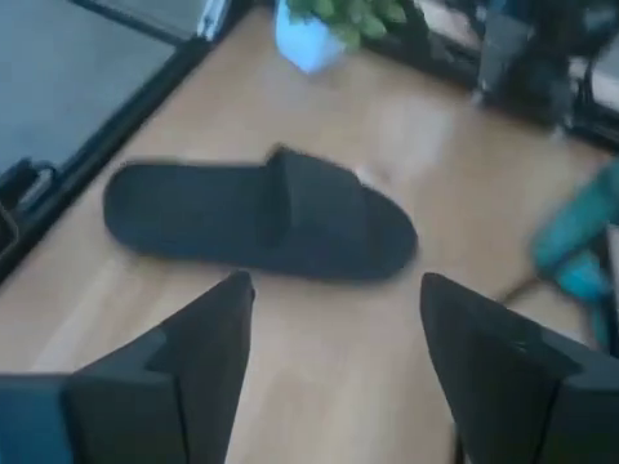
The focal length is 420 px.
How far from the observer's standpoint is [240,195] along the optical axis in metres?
0.32

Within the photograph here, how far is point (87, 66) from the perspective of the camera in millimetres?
1460

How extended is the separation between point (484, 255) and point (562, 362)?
0.34 metres

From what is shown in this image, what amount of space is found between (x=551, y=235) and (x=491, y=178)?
8.2 centimetres

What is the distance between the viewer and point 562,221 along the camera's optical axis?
401 millimetres

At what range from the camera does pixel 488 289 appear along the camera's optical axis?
0.36m

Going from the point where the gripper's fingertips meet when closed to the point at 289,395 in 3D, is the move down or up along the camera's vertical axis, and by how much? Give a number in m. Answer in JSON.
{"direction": "down", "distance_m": 0.089}

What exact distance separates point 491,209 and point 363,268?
6.87 inches

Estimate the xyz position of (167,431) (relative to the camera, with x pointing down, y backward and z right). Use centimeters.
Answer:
(2.9, -6.0, -2.1)

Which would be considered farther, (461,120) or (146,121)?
(461,120)

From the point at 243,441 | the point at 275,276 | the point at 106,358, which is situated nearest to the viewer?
the point at 106,358

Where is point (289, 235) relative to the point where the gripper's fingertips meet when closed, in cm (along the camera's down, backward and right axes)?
(-1.7, -17.8, -2.2)

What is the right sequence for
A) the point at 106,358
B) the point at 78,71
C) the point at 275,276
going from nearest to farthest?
the point at 106,358 < the point at 275,276 < the point at 78,71

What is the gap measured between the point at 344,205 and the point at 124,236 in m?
0.16

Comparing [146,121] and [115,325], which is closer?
[115,325]

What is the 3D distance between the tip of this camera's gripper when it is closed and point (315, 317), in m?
0.21

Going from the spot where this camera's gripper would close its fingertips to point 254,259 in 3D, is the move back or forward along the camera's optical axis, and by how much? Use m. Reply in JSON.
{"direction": "forward", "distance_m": 0.196}

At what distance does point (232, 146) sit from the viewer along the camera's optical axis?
15.11 inches

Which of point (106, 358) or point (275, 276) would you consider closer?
point (106, 358)

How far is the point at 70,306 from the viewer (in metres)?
0.28

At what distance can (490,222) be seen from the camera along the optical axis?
40.4cm

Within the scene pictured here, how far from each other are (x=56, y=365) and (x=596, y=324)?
0.42 m

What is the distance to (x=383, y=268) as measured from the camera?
0.33 meters

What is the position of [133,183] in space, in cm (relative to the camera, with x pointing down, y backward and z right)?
(-3.6, -30.6, -13.0)

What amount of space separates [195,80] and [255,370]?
0.29 meters

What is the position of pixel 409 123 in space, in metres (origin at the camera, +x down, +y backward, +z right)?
(-0.117, -0.453, 0.107)

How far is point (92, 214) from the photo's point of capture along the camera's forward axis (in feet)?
1.04
